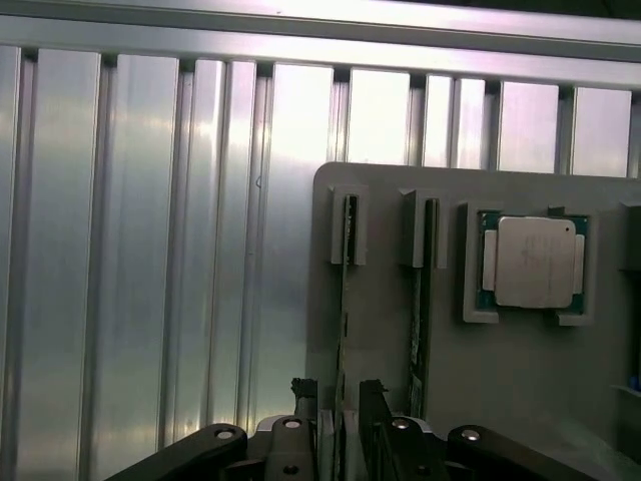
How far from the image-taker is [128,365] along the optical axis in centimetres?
20.1

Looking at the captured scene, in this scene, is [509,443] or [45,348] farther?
[45,348]

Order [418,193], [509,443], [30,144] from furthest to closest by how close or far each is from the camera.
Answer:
[30,144]
[418,193]
[509,443]

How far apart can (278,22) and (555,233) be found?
0.570 ft

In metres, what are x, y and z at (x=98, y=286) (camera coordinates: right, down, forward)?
(-0.113, 0.021, 0.200)

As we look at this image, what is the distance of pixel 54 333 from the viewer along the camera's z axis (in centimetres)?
20.0

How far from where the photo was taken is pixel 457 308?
0.197 meters

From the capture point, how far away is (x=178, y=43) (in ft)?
0.660

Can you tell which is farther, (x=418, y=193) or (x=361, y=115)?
(x=361, y=115)

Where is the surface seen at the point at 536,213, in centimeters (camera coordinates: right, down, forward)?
(11.0, -1.6, 20.0)

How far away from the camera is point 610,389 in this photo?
201 mm

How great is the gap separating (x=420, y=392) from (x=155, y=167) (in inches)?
6.70

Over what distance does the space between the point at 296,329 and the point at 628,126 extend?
0.207 m

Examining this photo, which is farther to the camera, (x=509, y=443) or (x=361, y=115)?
(x=361, y=115)

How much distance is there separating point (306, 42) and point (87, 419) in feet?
0.739

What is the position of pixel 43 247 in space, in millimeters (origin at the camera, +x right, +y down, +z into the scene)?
(-141, 1, 199)

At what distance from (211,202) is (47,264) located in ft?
0.293

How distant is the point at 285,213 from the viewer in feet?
0.660

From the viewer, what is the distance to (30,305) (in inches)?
7.84

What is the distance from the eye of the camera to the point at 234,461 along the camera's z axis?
0.321ft

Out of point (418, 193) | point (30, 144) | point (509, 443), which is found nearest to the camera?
point (509, 443)

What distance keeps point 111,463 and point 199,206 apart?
0.140 m

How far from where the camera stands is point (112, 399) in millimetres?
201
